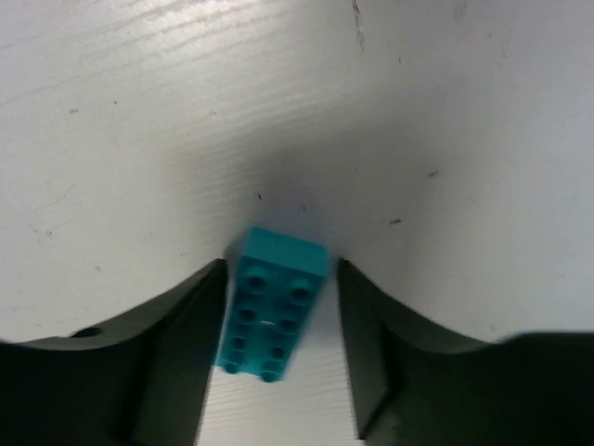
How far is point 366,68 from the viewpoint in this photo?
10.9 centimetres

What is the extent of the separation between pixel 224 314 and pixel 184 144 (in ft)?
0.210

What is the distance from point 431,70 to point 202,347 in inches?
4.14

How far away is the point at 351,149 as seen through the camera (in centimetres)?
12.3

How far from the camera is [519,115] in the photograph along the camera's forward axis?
11.4cm

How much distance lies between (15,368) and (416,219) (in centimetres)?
12.4

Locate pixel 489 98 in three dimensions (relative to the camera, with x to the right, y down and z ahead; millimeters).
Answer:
(60, -40, 112)

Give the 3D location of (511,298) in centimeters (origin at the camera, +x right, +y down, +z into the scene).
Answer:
(9.1, 3.0, 15.3)

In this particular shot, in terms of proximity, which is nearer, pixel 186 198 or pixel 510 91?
pixel 510 91

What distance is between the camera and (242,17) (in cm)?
10.4

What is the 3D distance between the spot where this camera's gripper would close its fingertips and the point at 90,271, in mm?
85

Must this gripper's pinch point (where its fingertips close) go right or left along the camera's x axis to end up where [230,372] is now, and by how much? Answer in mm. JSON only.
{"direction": "left", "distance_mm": 22}

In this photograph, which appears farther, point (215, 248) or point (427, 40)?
point (215, 248)

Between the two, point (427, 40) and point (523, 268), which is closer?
point (427, 40)

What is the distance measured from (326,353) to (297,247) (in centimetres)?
6.9

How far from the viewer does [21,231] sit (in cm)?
14.9

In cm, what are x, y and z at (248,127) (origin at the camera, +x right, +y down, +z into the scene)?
(-1.6, -3.3, 12.1)

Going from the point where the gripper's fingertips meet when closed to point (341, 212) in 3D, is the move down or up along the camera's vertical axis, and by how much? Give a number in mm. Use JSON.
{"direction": "up", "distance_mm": 23}

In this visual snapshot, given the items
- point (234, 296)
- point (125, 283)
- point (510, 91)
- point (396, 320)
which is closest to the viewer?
point (396, 320)

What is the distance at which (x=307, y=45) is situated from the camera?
0.351 ft

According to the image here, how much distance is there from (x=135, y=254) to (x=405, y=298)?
0.116m

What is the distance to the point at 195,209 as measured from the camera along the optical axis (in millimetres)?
138

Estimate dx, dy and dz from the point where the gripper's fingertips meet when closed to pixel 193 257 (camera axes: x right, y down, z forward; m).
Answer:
(-0.037, -0.004, 0.001)

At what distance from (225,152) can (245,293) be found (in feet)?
0.164

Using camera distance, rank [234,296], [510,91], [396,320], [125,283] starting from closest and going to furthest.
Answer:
[396,320]
[510,91]
[234,296]
[125,283]

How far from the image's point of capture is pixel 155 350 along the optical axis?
0.070m

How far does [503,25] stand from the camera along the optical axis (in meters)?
0.101
